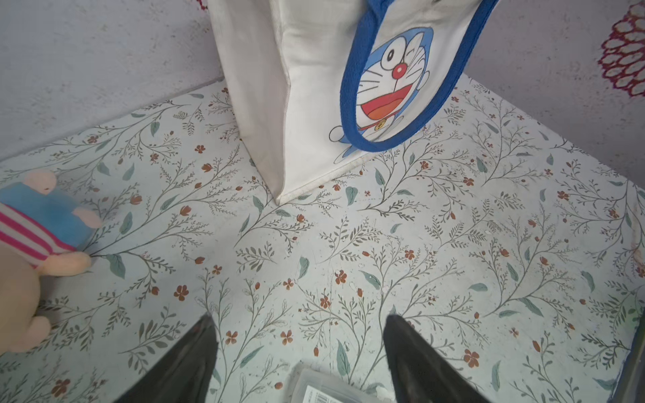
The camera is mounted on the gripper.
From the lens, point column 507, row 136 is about 0.443 m away.
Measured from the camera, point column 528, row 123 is 0.464 m away.
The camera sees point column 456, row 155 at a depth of 0.411 m.
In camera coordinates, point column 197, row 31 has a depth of 0.407 m.
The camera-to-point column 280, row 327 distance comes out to 0.263 m.
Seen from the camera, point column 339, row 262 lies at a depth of 0.304 m.
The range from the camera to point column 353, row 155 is 0.338 m.
